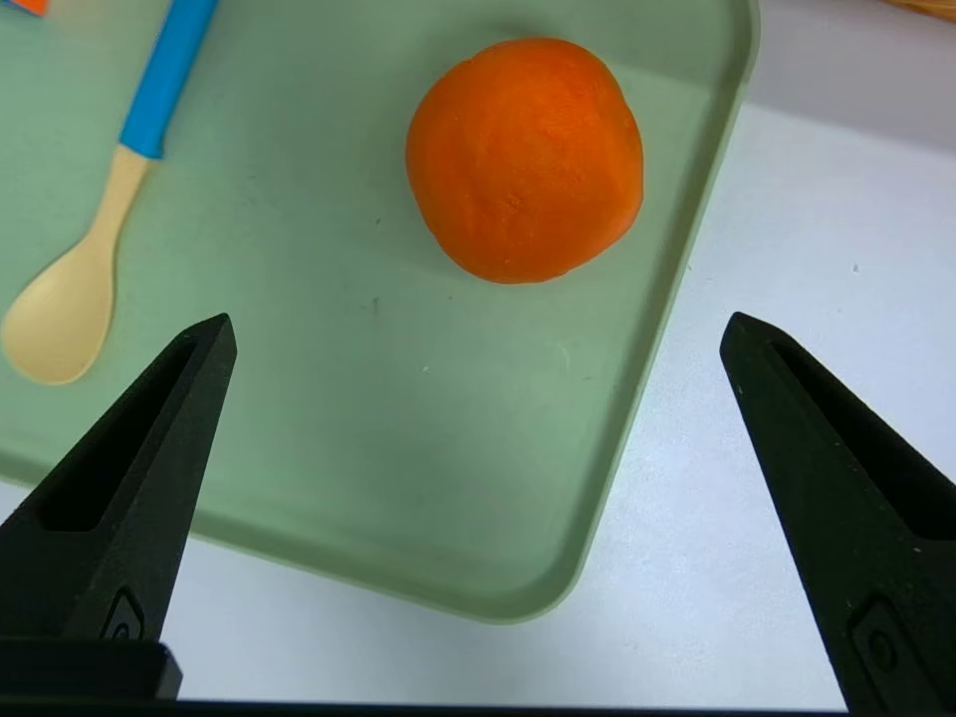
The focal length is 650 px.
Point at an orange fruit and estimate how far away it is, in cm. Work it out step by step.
Pixel: (523, 137)
Edge pixels: (473, 57), (577, 265)
Apparent size = √((577 − 473)² + (265 − 57)²) = 233 px
True size ≈ 6.8 cm
Distance from the camera = focal length × true size / apparent size = 650 × 6.8 / 233 = 19.0 cm
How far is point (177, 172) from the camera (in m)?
0.259
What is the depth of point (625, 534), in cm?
27.0
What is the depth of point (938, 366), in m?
0.249
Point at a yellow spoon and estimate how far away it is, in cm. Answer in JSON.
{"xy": [54, 327], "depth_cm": 26.6}
